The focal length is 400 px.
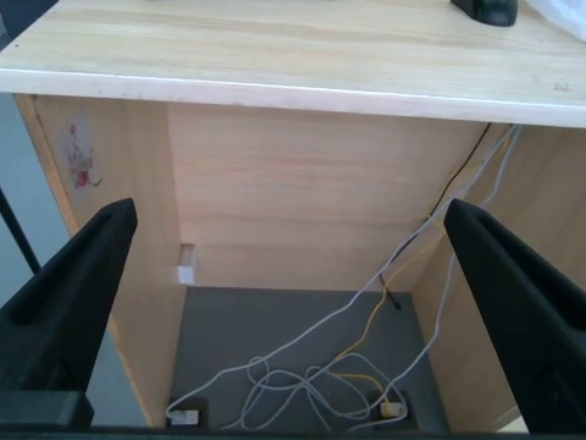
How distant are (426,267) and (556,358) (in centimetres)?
127.5

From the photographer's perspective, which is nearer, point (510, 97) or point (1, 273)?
point (510, 97)

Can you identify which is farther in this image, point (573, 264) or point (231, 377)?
point (231, 377)

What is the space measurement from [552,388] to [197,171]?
3.164 feet

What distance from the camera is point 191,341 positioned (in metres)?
1.195

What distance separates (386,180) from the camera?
1.057m

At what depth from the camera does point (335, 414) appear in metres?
1.121

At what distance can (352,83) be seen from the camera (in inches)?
12.34

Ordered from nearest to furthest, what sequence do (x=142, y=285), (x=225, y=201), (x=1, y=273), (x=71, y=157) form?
1. (x=71, y=157)
2. (x=142, y=285)
3. (x=225, y=201)
4. (x=1, y=273)

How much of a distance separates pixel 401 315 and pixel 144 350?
2.805ft

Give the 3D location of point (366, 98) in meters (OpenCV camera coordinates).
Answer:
(0.053, -0.088, 0.306)

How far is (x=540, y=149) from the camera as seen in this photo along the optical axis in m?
0.867

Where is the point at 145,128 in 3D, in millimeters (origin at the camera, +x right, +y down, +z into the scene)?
(-253, -157, 701)

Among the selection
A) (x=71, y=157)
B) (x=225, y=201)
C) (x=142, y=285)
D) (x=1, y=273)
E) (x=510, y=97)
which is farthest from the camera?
(x=1, y=273)

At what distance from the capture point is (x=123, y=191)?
0.572 metres

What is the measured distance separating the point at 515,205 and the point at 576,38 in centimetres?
52.1

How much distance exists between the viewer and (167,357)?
3.319 ft

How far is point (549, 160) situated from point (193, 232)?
0.845 meters

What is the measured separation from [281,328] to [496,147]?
2.486ft

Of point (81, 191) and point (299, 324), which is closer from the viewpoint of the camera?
point (81, 191)

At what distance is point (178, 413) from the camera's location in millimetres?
1063

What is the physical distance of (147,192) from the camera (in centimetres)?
72.2

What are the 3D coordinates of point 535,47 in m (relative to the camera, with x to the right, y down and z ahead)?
(0.240, -0.171, 0.432)
